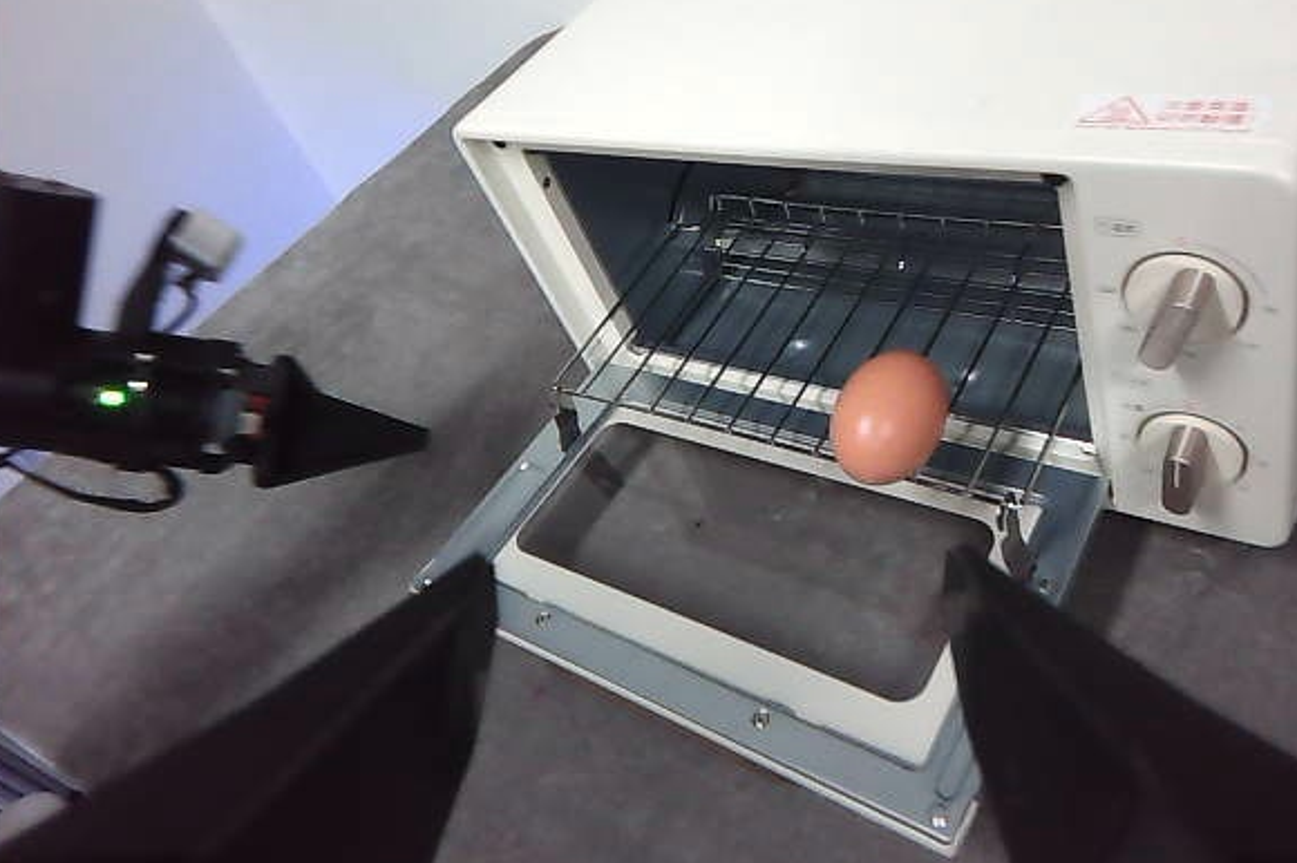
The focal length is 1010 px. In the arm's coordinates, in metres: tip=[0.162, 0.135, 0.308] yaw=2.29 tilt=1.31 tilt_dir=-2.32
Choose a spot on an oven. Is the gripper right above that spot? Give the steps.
Oven: pixel (947, 12)
Going straight down, the gripper lands: below the picture
Gap right in the picture ≈ 0.069 m
Gap up in the picture ≈ 0.312 m
Picture right, in the arm's axes = (cos(yaw), sin(yaw)) = (cos(2.29), sin(2.29)) = (-0.659, 0.752)
Picture up, in the arm's axes = (-sin(yaw), cos(yaw)) = (-0.752, -0.659)
Move = gap right · picture right + gap up · picture up = 0.069 · (-0.659, 0.752) + 0.312 · (-0.752, -0.659) = (-0.280, -0.154) m
Target = tip + move = (0.162, 0.135) + (-0.280, -0.154) = (-0.118, -0.019) m
Distance to move = √((-0.280)² + (-0.154)²) = 0.320 m
Lined up (within 0.02 m)? 0.320 ≥ 0.02, so no
